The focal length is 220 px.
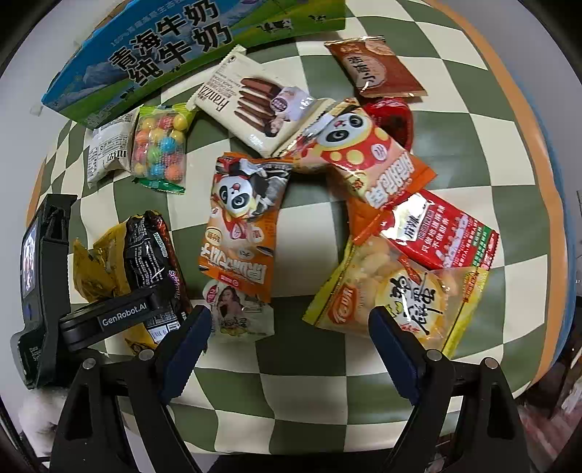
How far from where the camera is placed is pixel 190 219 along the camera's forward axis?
0.187 metres

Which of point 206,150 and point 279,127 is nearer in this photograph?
point 279,127

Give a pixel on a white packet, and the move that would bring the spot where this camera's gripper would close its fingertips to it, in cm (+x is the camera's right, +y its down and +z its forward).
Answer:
(107, 151), offset (-19.1, -13.7, 3.3)

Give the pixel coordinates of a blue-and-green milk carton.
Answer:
(175, 47)

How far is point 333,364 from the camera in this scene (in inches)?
6.70

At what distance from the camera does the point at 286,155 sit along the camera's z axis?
14.8 centimetres

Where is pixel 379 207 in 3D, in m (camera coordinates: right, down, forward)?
(0.060, -0.026, 0.137)

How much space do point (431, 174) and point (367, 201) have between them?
5.8 cm

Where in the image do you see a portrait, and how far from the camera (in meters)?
[240,313], 0.176 meters

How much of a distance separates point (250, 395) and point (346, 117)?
0.256 m

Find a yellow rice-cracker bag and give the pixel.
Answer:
[397, 291]

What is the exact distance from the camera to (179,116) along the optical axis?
162 mm

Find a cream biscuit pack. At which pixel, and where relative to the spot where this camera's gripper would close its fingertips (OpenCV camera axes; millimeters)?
(251, 106), offset (-29, -144, 17)

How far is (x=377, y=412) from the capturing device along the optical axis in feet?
0.529

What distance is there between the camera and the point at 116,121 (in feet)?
0.533

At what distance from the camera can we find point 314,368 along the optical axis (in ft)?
0.568

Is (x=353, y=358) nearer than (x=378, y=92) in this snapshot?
No

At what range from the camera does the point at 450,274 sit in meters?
0.131

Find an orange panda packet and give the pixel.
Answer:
(244, 226)

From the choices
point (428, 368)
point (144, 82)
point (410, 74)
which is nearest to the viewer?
point (428, 368)

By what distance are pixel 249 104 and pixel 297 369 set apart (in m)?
0.222

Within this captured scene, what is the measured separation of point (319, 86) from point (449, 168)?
0.412 feet

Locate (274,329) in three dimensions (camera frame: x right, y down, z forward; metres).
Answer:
(-0.011, 0.069, 0.179)
